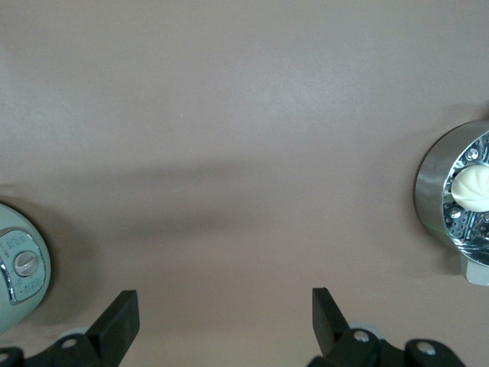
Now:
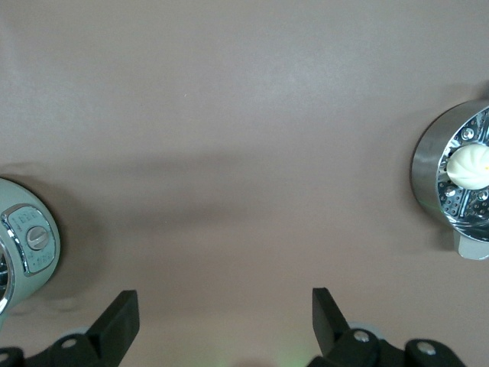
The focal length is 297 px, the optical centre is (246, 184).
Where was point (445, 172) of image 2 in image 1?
[449, 193]
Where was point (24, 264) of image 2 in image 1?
[11, 291]
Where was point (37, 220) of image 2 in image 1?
[26, 244]
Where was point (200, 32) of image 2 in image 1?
[197, 52]
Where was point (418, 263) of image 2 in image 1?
[423, 287]
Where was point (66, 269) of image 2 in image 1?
[56, 294]
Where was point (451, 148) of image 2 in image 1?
[455, 169]
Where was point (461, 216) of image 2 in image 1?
[467, 239]
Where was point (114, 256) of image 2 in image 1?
[107, 280]
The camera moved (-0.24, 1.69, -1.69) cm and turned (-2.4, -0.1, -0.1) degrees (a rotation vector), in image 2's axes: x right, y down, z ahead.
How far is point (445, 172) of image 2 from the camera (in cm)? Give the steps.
In image 1: (449, 193)
Lens distortion: small
Corrected for the turn = (449, 193) rotated by (2.4, 0.1, 0.1) degrees = (450, 181)
Shift in y = 181 - 172 = 9 px, too small to triangulate
Estimated depth ≈ 53.2 cm
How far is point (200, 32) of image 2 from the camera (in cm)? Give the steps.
In image 1: (197, 52)
Lens distortion: small
Corrected for the turn = (197, 52) rotated by (2.4, 0.1, 0.1) degrees = (197, 37)
Shift in y = 37 - 32 = 5 px, too small to triangulate
Estimated depth ≈ 49.0 cm
